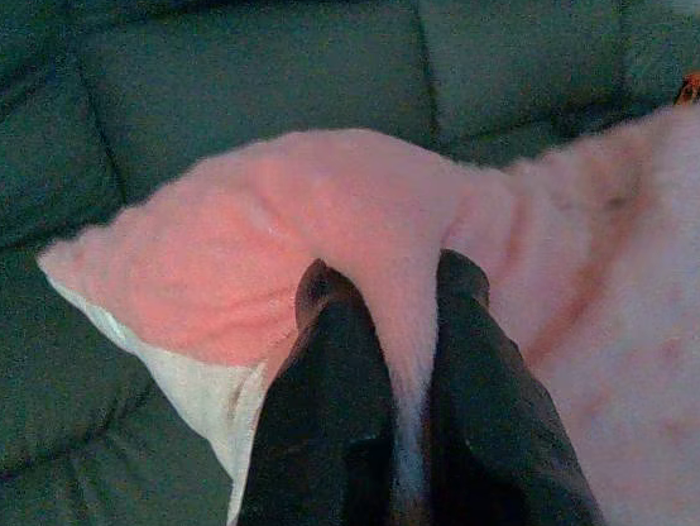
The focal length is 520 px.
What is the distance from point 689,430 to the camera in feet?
0.307

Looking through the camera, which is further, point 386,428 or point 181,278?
point 181,278

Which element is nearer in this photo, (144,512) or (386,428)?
(386,428)

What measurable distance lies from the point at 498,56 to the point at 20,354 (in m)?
0.768

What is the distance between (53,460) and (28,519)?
45 mm

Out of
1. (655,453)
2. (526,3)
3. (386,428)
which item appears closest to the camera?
(386,428)

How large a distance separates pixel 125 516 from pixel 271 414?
16.27 inches

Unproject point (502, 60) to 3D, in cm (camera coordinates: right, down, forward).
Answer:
(24.7, -33.0, 82.8)

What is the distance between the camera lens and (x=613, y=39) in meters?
0.919

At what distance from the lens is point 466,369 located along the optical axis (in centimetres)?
6.1

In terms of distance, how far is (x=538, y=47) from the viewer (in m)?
0.846

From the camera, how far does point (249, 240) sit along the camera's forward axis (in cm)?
12.2

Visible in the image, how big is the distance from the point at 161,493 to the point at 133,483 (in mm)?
25

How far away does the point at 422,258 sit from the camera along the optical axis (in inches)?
3.01

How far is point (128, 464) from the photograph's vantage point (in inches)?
16.78

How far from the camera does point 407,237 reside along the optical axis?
0.081 meters

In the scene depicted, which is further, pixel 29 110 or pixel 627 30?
pixel 627 30

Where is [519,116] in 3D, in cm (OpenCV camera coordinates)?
(29.1, -25.0, 87.5)

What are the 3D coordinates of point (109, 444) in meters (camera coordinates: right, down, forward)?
(-0.204, 0.153, 0.437)

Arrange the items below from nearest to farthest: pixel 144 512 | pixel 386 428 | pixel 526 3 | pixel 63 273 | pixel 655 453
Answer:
pixel 386 428 → pixel 655 453 → pixel 63 273 → pixel 144 512 → pixel 526 3

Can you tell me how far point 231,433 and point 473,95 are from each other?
0.804 metres

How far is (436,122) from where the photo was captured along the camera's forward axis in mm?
819
